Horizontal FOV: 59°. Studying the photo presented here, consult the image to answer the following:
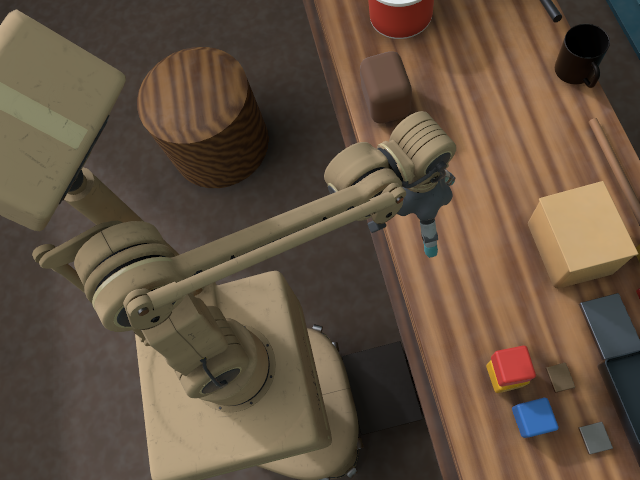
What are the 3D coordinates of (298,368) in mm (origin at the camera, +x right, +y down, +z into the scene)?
(-42, 254, 1125)

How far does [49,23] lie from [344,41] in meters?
2.145

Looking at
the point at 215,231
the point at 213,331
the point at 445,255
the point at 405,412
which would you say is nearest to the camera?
the point at 213,331

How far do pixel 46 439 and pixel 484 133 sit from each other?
193.7cm

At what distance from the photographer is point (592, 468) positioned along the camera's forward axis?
1058 millimetres

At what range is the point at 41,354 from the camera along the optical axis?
2293 millimetres

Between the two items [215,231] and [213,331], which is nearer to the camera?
[213,331]

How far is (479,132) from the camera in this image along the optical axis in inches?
52.55

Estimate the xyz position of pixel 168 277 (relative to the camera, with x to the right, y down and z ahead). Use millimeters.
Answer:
(-161, 40, 604)

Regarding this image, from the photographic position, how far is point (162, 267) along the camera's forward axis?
607mm

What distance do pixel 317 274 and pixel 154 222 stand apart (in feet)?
2.469

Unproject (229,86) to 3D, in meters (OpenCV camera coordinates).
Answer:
(-0.340, -0.577, 2.140)

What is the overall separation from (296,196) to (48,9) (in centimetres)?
176.0

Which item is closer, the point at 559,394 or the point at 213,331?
the point at 213,331

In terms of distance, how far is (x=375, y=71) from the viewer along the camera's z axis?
4.228 feet

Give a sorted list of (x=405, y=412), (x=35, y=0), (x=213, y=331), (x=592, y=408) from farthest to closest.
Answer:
(x=35, y=0), (x=405, y=412), (x=592, y=408), (x=213, y=331)

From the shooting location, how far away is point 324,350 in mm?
1892

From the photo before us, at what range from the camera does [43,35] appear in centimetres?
56.9

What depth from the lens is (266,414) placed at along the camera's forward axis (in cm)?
109.9

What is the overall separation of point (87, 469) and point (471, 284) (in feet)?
5.468

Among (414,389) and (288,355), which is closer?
(288,355)

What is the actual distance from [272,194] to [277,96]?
49.2 centimetres

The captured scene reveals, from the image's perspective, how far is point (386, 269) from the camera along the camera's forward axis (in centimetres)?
132.8
